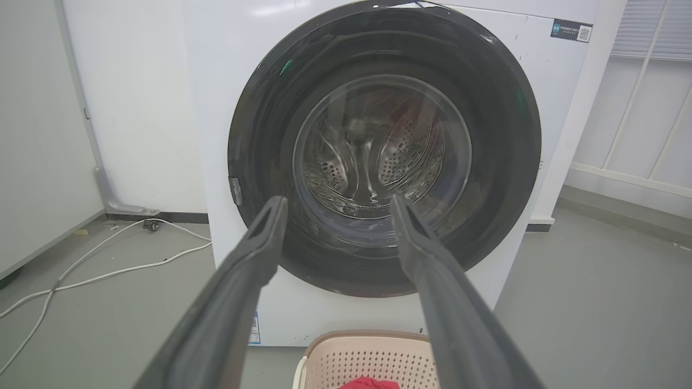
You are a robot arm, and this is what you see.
**Where along the depth axis is the spot at pixel (194, 180), counting from the camera?
(a) 42.2 inches (b) 10.0 inches (c) 20.5 inches**
(a)

**Where along the depth axis is the spot at pixel (444, 206), counting from the camera?
(a) 75.9 inches (b) 38.7 inches (c) 19.7 inches**
(c)

**Where along the depth axis is the spot at pixel (599, 369), counting from the camera?
(a) 24.3 inches (b) 58.8 inches (c) 37.8 inches**
(a)

**Where along the depth axis is the spot at pixel (583, 304), counting from the camera?
(a) 32.2 inches (b) 17.6 inches (c) 58.8 inches (d) 9.7 inches**
(a)

